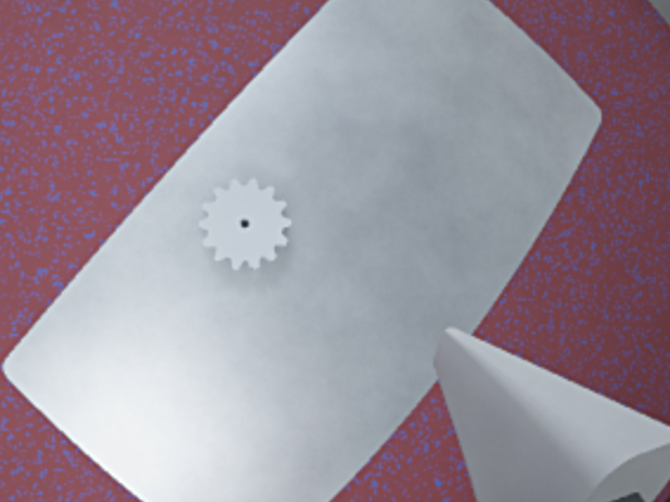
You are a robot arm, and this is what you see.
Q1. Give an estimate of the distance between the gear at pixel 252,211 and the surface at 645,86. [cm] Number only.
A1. 35.0

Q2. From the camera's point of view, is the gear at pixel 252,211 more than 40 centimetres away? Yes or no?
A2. No.

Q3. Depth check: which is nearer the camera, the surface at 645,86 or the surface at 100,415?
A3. surface at 100,415

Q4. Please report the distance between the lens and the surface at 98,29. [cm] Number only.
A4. 28.4

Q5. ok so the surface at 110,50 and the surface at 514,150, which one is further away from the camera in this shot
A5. surface at 514,150

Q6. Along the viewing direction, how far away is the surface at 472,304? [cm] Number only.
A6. 32.3

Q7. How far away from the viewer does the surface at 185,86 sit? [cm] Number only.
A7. 29.4

